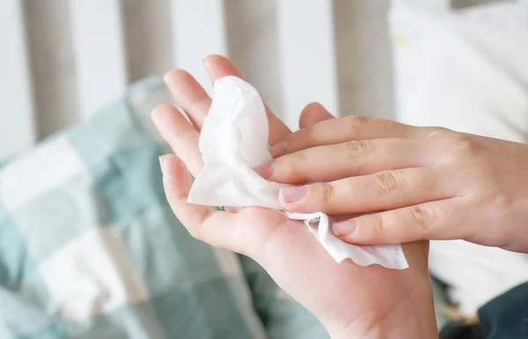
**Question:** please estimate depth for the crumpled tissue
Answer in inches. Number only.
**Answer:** 17.6

